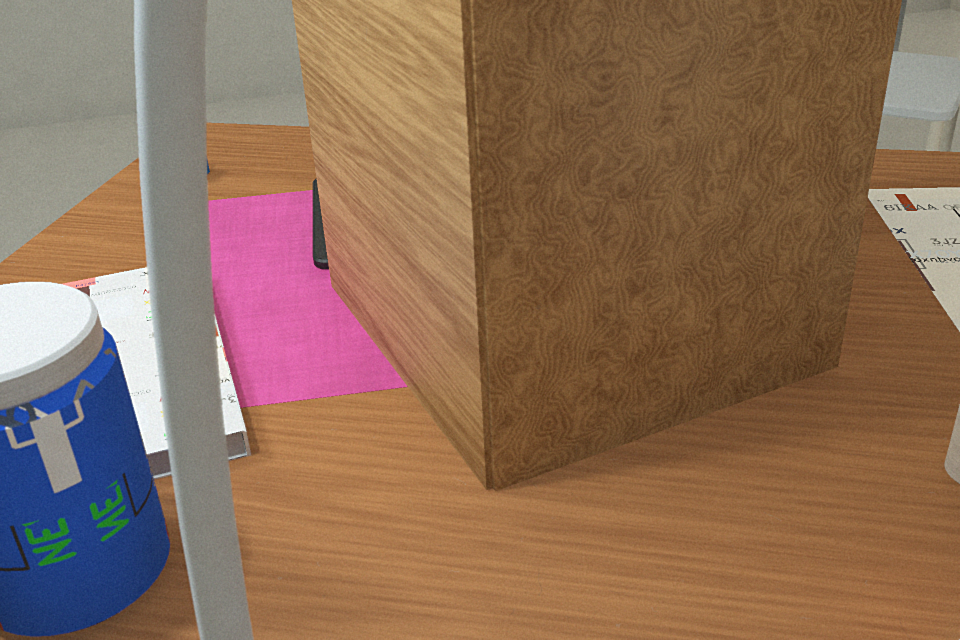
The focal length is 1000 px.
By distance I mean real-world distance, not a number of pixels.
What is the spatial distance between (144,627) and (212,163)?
1.741ft

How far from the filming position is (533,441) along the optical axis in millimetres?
487

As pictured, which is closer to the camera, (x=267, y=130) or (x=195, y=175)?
(x=195, y=175)

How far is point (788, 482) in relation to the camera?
1.600 feet

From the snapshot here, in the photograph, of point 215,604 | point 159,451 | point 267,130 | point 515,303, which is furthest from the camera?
point 267,130

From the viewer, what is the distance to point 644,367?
498mm

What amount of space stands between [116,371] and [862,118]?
1.194 feet

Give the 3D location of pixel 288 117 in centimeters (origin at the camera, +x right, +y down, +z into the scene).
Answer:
(-71.8, -75.9, 373.2)

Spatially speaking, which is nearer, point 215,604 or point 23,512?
point 215,604

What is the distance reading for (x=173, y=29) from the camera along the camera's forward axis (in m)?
0.193

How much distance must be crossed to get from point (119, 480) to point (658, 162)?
0.267 m

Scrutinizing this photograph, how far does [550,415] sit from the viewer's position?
0.484m

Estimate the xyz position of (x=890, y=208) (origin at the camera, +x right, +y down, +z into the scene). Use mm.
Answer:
(305, -83, 740)

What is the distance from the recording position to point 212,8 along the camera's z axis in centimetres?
373.7

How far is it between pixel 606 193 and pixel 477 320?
0.080m

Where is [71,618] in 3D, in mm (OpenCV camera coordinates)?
(-170, 125, 415)

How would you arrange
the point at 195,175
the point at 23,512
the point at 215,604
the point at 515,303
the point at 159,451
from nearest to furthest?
the point at 195,175, the point at 215,604, the point at 23,512, the point at 515,303, the point at 159,451

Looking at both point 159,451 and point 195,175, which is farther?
point 159,451

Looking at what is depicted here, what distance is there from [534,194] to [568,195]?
1.7cm

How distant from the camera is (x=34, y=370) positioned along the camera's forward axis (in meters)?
0.364

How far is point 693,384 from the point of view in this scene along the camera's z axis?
1.707ft

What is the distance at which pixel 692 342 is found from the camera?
505 mm

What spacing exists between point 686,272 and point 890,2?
0.154m
